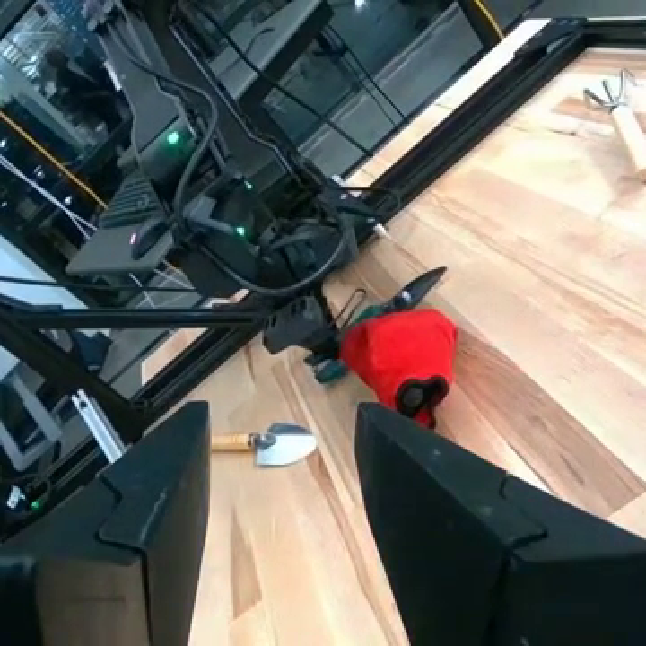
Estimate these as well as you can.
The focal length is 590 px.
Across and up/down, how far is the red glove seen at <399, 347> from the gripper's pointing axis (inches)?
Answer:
You'd move 4.5 inches to the right and 4.8 inches down.
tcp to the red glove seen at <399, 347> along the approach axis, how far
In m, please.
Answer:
0.326 meters from the fingertips.
